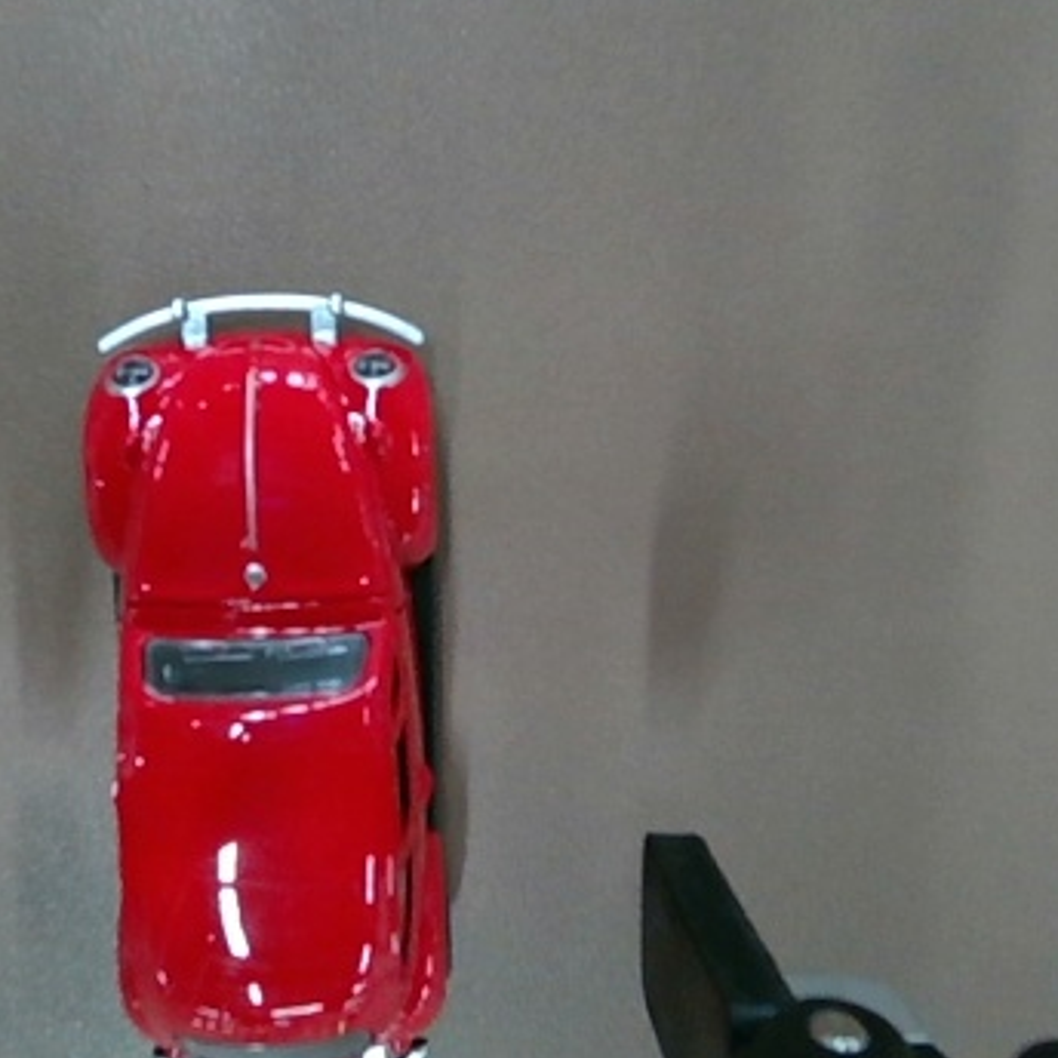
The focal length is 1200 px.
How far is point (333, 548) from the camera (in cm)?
14.4
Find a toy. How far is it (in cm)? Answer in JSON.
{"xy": [266, 708], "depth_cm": 14.1}
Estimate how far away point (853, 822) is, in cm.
17.8
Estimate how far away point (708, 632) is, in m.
0.17
